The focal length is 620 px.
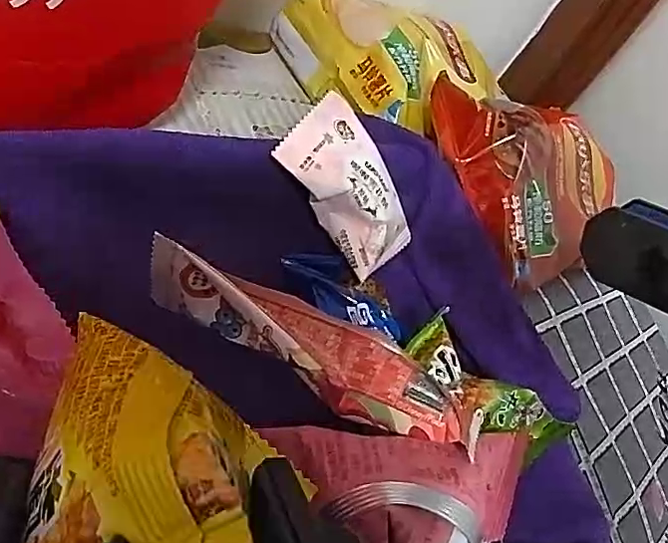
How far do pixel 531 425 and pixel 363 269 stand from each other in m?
0.10

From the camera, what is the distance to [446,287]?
28.4 cm

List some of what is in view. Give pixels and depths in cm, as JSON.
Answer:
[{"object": "purple towel", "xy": [110, 193], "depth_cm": 20.8}, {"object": "yellow snack packet", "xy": [140, 481], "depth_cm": 8.8}]

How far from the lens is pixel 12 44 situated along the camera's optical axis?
0.17 meters

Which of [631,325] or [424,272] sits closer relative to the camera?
[424,272]

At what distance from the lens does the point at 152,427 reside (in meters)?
0.10

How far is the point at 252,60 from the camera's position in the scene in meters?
0.35

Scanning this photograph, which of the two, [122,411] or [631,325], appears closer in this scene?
[122,411]

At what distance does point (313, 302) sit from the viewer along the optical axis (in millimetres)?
246

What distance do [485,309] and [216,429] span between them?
7.85 inches

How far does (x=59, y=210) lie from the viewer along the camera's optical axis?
196mm

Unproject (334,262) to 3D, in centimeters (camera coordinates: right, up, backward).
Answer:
(0.0, 0.4, -25.8)

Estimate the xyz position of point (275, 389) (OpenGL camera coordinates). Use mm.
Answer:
(-21, -43, -222)

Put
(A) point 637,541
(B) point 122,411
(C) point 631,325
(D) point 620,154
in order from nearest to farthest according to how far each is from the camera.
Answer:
(B) point 122,411
(A) point 637,541
(C) point 631,325
(D) point 620,154

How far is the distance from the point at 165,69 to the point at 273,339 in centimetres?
12.0

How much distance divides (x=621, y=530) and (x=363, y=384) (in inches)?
8.77

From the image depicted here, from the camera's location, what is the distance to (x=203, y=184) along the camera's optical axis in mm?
231

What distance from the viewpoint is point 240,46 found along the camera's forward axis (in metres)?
0.36
